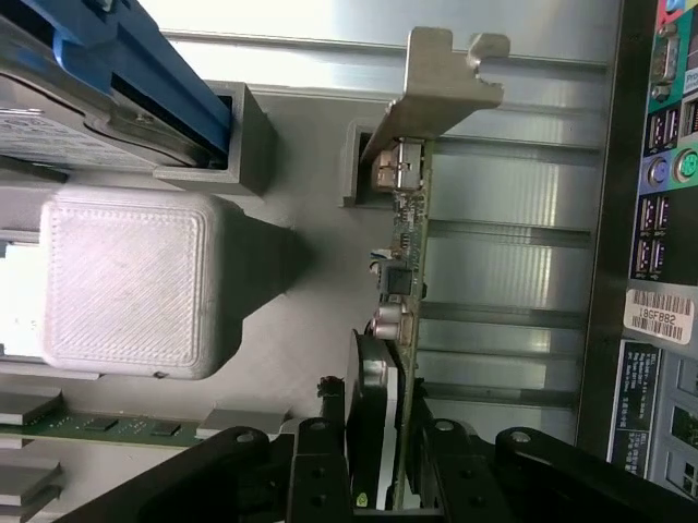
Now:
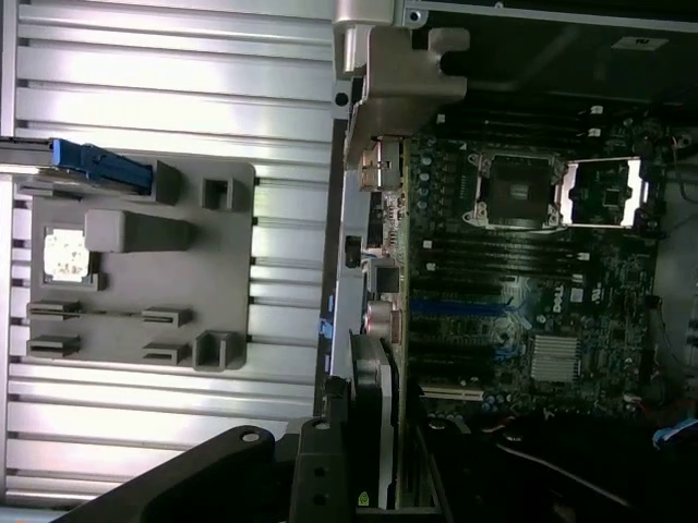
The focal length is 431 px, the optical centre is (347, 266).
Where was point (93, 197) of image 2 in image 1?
[93, 177]
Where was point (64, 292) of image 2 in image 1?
[29, 376]
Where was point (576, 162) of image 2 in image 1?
out of view
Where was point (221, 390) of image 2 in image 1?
out of view
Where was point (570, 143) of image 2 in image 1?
out of view
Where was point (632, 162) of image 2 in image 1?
out of view
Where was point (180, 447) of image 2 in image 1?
out of view
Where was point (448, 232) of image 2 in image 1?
out of view
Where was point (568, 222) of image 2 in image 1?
out of view
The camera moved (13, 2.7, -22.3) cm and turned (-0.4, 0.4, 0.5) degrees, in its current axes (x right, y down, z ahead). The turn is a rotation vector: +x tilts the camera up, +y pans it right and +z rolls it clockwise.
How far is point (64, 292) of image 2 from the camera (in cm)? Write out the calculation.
Match in image 1: (29, 376)
Lens distortion: small
With the camera's turn undone = (29, 376) rotated by (0.4, -0.4, -0.5) degrees = (26, 376)
Parallax in y = 376 - 292 = 84 px
Pixels from centre = 376 - 266 = 110 px
Depth = (focal length * move down - pixels from centre * move ahead) / parallax = (431 * 2.7 - 110 * (-22.3)) / 84 = (1163.7 - (-2453)) / 84 = 3616.7 / 84 = 43.1 cm
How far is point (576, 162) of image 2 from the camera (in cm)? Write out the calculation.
Match in image 1: out of view, so can't triangulate
Estimated depth ~ 39.2 cm
